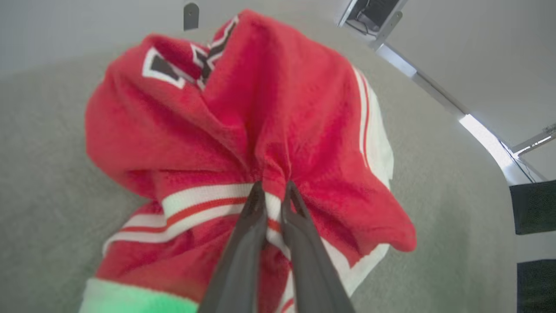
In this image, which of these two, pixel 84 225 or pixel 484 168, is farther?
pixel 484 168

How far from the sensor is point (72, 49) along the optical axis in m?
0.28

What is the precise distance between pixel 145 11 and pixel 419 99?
1.569 ft

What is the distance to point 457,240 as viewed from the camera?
0.21 metres

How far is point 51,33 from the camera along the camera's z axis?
252mm

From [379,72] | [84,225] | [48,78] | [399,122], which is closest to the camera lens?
[84,225]

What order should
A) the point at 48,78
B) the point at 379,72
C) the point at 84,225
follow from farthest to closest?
the point at 379,72 > the point at 48,78 > the point at 84,225

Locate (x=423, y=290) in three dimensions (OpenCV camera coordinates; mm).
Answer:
(118, 112, 165)

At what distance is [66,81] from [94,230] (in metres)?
0.13

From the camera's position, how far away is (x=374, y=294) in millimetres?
146

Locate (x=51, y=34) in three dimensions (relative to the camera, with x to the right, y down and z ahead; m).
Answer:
(-0.286, -0.148, 0.252)

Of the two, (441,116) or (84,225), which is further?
(441,116)

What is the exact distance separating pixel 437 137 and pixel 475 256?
6.82 inches

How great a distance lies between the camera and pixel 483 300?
184 mm

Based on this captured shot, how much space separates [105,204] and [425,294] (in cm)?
23.6

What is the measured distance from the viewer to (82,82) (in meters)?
0.17

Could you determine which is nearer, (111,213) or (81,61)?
(111,213)

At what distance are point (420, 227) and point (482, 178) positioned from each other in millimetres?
203

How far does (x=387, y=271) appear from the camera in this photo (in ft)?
0.52

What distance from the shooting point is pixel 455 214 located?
0.759 ft

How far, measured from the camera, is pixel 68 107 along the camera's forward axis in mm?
151

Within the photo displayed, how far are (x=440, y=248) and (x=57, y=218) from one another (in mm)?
293

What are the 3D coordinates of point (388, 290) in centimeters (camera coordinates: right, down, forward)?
(8.2, 10.3, 15.3)
